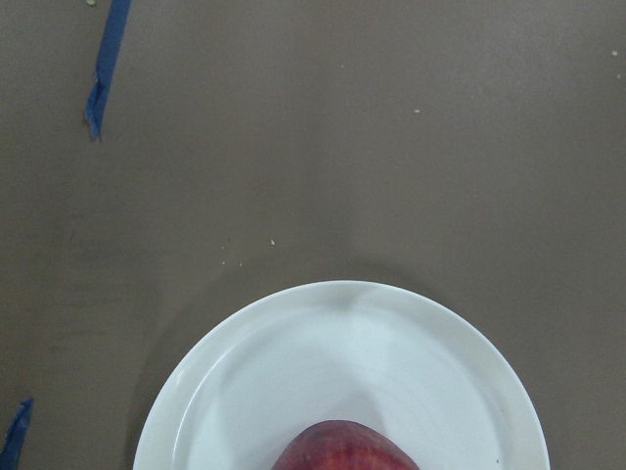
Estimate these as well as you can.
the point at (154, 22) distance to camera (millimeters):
235
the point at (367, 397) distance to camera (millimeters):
221
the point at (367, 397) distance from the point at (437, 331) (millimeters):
47
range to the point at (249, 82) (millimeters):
235
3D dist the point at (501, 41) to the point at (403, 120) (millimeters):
71
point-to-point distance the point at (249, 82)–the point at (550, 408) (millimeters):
227
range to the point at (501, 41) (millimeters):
246
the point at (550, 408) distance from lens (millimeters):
231
